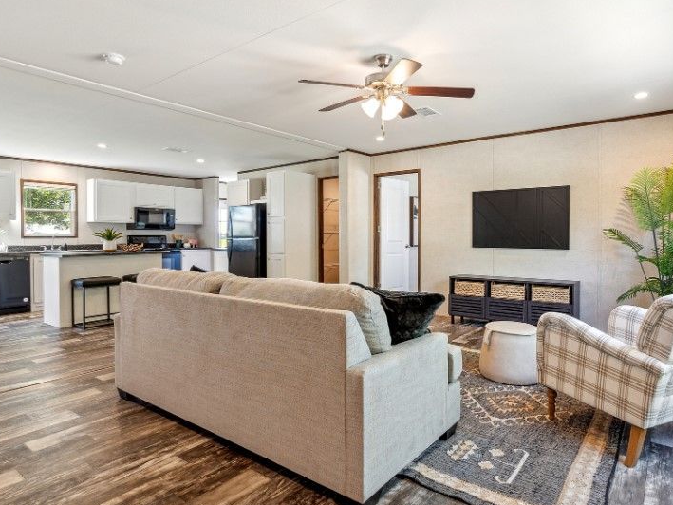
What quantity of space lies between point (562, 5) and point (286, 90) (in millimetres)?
2326

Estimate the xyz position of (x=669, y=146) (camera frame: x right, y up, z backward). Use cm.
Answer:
(342, 109, -415)

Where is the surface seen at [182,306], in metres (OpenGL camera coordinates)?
(-0.86, -0.30, -2.52)

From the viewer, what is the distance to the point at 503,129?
504 cm

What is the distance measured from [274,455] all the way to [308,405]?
39 centimetres

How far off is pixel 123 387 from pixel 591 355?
2.95 metres

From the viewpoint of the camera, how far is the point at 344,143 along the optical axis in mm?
6026

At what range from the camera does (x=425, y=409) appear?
82.7 inches

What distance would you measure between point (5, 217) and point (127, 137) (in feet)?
9.90

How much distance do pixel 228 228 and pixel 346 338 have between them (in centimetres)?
636

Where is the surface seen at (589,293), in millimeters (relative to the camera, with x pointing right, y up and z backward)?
(2868, -467, -4675)

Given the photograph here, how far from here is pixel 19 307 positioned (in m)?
6.73

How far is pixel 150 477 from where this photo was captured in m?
2.12

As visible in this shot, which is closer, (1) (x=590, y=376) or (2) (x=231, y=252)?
(1) (x=590, y=376)

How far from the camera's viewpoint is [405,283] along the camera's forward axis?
288 inches

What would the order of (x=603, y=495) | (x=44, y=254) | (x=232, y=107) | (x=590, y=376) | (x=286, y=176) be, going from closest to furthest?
(x=603, y=495) < (x=590, y=376) < (x=232, y=107) < (x=44, y=254) < (x=286, y=176)

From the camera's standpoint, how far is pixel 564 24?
98.3 inches

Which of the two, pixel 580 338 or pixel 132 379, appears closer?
pixel 580 338

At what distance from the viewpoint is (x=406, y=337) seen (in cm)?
213

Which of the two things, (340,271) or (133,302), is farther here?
(340,271)

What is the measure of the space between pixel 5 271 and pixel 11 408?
4422 millimetres

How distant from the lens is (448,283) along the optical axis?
5.86 meters

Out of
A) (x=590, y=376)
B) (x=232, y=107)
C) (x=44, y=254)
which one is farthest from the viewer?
(x=44, y=254)
